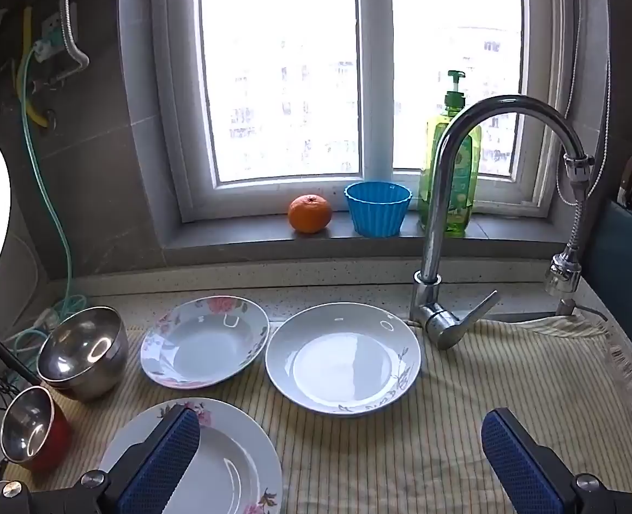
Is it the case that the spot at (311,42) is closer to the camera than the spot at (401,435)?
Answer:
no
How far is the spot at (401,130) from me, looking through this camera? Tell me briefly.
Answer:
Relative to the camera, the spot at (401,130) sits at a depth of 24.4 in.
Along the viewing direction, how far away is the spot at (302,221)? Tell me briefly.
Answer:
The spot at (302,221) has a depth from the camera of 22.0 in.
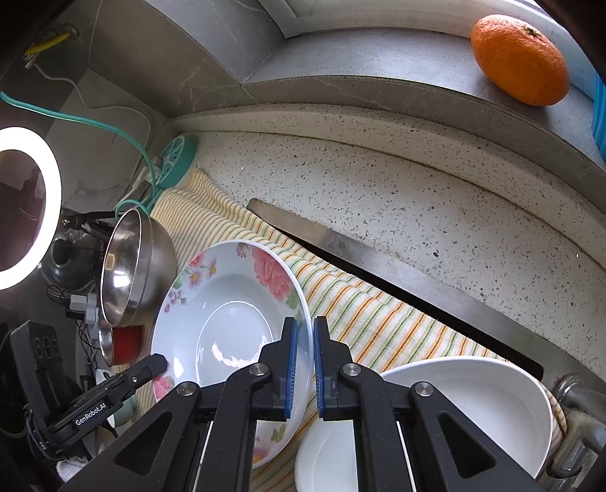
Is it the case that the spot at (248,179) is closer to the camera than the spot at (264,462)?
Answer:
no
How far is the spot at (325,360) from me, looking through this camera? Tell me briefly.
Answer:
Relative to the camera, the spot at (325,360) sits at a depth of 3.4 in.
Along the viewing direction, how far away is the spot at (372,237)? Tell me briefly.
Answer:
The spot at (372,237) has a depth from the camera of 7.7 in.
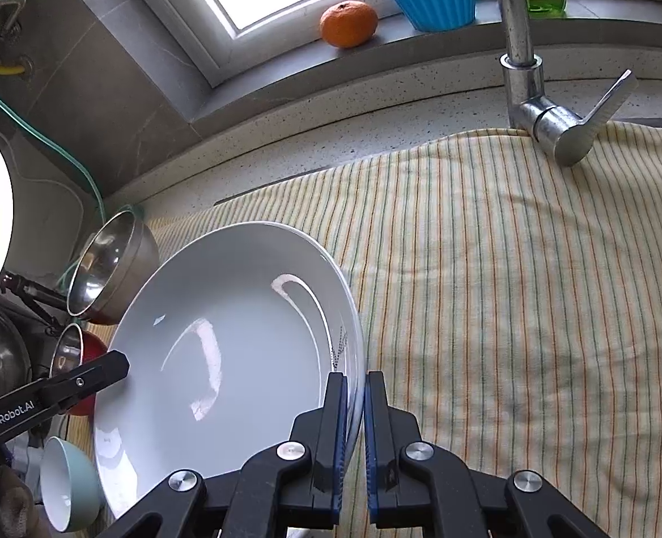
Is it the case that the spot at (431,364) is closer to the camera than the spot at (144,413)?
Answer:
no
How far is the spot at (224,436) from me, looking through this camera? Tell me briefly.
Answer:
Relative to the camera, the spot at (224,436) sits at a depth of 5.9 in.
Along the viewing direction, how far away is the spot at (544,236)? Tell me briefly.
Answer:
The spot at (544,236) has a depth from the camera of 8.3 in.
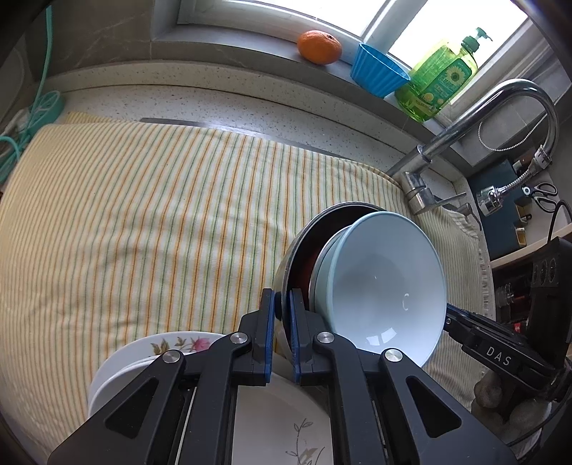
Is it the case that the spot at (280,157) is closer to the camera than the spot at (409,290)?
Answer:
no
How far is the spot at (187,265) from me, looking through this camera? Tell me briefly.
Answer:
Relative to the camera, the spot at (187,265) sits at a depth of 6.6 in.
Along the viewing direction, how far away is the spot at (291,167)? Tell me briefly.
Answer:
The spot at (291,167) has a depth from the camera of 9.6 in.
